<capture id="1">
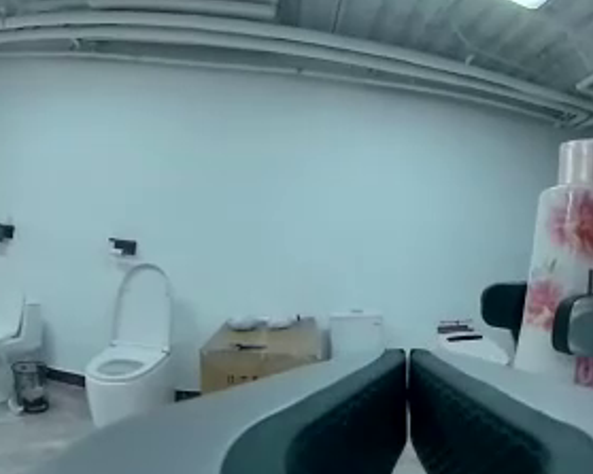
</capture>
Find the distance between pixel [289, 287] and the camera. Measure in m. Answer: approximately 2.60 metres
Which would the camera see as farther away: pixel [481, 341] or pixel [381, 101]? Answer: pixel [381, 101]
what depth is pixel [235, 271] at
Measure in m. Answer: approximately 2.61 metres
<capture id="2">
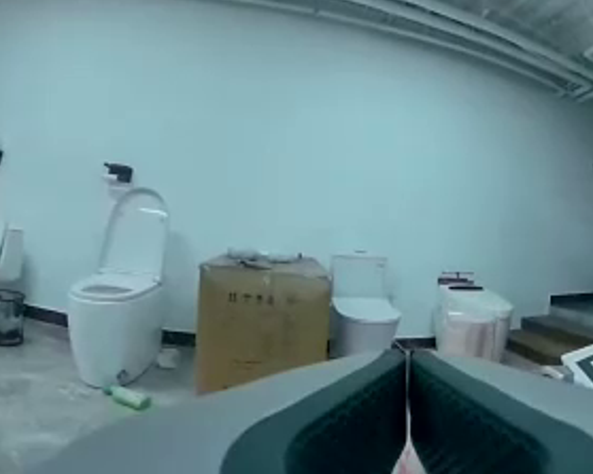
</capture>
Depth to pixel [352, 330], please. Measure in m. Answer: approximately 1.92 metres
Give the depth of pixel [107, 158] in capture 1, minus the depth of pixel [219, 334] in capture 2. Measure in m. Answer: 0.99 metres
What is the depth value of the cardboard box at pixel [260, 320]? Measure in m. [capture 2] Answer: approximately 1.63 metres
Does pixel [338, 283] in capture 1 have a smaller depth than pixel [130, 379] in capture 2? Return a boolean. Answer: false
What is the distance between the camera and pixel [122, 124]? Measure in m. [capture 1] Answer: approximately 2.64 metres
